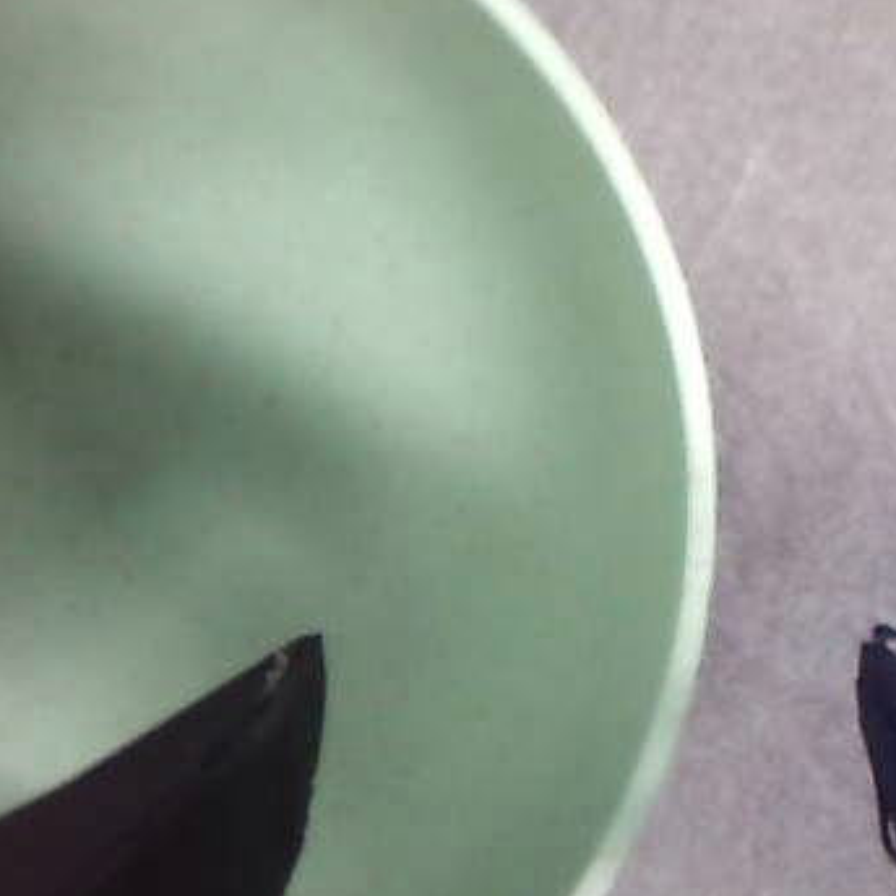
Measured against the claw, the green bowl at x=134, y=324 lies left.
